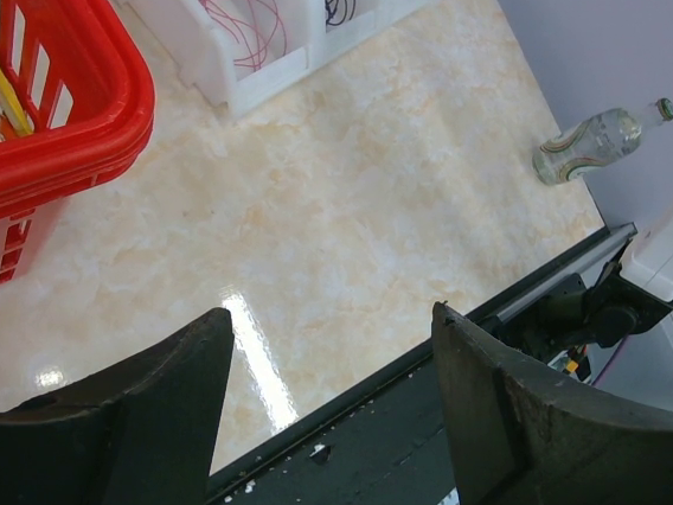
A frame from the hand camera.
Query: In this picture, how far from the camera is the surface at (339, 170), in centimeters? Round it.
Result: Roughly 48 centimeters from the viewpoint.
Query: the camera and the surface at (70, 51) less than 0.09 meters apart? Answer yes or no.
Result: No
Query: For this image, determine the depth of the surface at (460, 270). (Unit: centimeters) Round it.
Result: It's roughly 53 centimeters from the lens.
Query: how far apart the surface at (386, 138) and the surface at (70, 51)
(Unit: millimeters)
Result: Roughly 416 millimeters in a straight line.
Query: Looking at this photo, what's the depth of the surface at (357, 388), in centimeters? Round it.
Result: The surface at (357, 388) sits about 42 centimeters away.
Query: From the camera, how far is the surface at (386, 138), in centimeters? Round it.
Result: It's 53 centimeters away.
